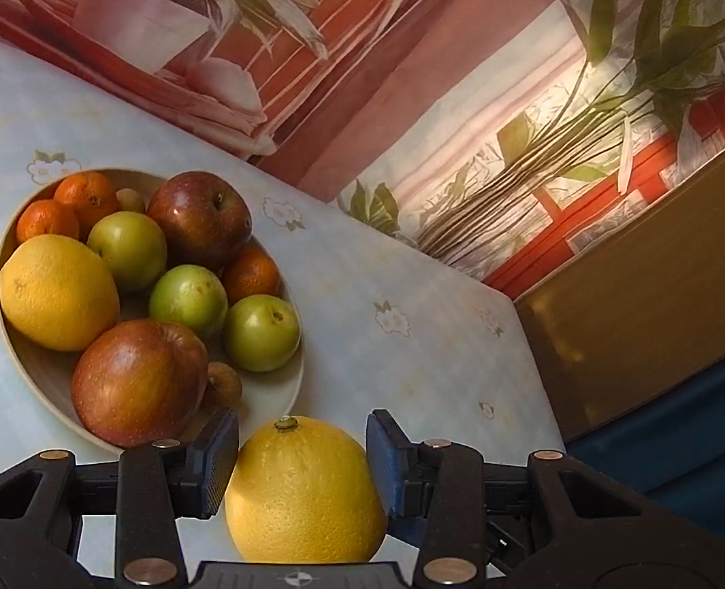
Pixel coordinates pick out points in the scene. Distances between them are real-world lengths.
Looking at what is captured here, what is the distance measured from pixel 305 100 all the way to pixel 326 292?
0.753 ft

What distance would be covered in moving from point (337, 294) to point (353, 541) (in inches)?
11.77

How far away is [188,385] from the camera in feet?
0.679

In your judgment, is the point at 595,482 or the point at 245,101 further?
the point at 245,101

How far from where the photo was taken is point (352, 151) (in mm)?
588

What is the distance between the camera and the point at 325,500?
0.134 m

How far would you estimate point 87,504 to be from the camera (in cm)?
8.2

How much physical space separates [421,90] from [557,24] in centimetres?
17.5

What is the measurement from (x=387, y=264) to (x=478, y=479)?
1.417ft

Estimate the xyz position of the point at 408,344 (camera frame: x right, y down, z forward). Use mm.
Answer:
(42, 44, 451)

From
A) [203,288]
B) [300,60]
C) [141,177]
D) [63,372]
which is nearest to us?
[63,372]

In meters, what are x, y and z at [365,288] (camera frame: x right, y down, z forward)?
(0.002, -0.006, 0.456)

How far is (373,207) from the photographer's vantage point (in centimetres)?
66.1

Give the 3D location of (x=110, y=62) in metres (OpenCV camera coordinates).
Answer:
(-0.247, -0.238, 0.428)

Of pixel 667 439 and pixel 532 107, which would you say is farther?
pixel 667 439

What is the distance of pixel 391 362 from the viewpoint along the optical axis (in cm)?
42.0

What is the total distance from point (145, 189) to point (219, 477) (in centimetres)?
25.1

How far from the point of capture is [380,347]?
421 mm

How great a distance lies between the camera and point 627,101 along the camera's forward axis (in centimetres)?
54.8

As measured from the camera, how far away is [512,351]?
0.606m

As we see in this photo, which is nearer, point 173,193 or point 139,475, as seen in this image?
point 139,475

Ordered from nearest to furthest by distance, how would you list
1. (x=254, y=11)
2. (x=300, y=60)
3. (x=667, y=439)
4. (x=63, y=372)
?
1. (x=63, y=372)
2. (x=254, y=11)
3. (x=300, y=60)
4. (x=667, y=439)

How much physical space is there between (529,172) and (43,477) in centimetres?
65.7
